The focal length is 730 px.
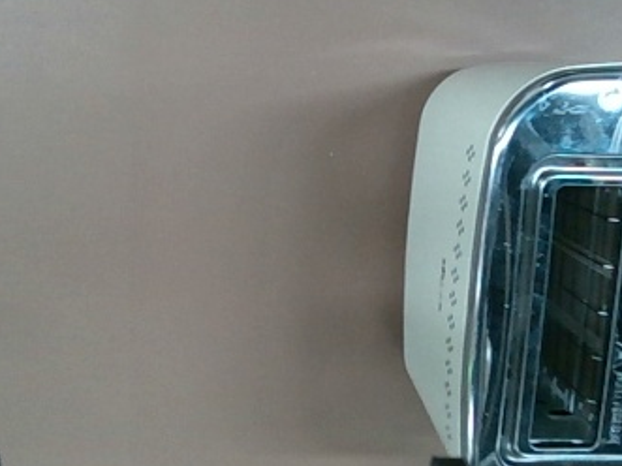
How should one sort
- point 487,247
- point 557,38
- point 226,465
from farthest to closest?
point 226,465, point 557,38, point 487,247

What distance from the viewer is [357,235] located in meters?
0.536

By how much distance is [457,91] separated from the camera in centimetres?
44.5

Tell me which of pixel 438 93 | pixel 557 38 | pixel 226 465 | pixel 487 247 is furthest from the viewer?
pixel 226 465

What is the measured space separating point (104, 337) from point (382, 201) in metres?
0.229

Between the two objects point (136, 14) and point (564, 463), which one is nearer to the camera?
point (564, 463)

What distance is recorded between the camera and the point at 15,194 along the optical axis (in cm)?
50.8

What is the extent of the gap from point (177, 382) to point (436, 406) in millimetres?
207

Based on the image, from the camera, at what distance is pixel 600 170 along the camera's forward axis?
13.84 inches

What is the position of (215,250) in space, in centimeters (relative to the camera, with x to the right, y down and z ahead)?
(-7.0, 1.3, 52.9)

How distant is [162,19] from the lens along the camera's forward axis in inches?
19.29

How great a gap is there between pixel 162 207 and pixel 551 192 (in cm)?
27.7

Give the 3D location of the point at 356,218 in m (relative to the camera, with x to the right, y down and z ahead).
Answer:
(0.032, -0.011, 0.533)

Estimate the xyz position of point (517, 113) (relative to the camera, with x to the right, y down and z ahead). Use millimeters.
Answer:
(97, -56, 346)

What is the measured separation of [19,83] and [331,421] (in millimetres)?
340

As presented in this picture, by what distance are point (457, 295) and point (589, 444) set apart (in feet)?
0.334

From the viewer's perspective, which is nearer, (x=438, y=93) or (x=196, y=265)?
(x=438, y=93)

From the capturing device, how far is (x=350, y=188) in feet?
1.731

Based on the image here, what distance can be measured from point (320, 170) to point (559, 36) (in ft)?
0.630

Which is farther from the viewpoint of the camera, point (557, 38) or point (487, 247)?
point (557, 38)

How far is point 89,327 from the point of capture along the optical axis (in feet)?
1.754

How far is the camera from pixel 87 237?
519 millimetres

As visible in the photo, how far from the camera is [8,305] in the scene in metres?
0.526
